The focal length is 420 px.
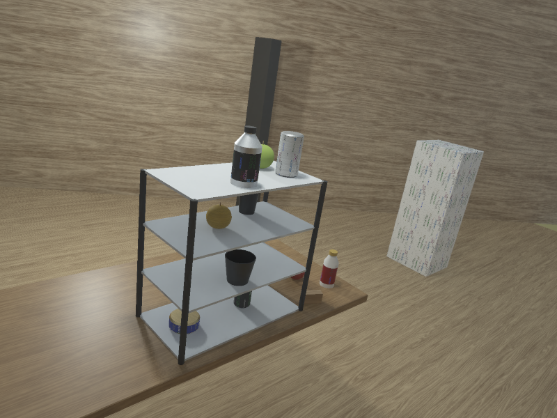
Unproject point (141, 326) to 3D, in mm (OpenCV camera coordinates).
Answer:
(-383, 329, 1164)

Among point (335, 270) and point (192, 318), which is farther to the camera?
point (335, 270)

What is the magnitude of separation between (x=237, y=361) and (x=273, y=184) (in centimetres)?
124.3

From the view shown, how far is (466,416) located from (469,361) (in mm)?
443

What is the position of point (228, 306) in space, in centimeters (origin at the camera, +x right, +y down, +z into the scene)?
(-15.8, 30.6, 130.1)

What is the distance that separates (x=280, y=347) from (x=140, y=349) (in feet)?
3.956

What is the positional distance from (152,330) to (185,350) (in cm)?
12.6

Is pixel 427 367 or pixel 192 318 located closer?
pixel 192 318

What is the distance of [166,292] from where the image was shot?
1.071 metres

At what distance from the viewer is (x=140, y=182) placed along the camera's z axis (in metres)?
1.059

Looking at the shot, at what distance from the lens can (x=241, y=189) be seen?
1024 mm

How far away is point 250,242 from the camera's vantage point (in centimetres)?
108.6

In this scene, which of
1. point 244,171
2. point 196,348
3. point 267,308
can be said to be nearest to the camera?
point 244,171

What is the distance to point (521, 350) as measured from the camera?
2.467 meters

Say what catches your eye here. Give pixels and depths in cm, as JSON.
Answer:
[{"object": "block", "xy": [313, 297], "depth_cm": 139.0}, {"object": "can", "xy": [176, 321], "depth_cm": 114.0}, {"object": "bottle", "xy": [329, 269], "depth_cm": 148.6}, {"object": "cup", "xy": [239, 270], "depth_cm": 112.3}]

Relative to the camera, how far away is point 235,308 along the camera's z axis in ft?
4.265

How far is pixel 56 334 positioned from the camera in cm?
108.6

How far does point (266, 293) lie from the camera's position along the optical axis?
140.5 cm
